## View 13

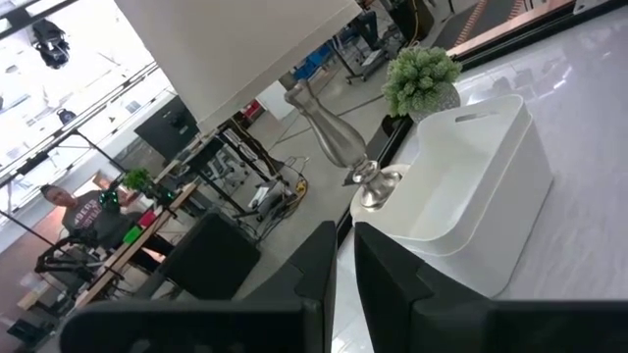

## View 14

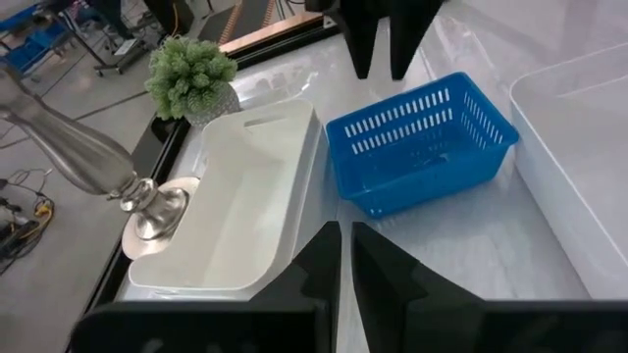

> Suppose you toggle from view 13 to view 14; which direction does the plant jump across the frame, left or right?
Left.
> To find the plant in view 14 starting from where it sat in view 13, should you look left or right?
Left.
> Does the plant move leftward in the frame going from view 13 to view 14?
Yes.
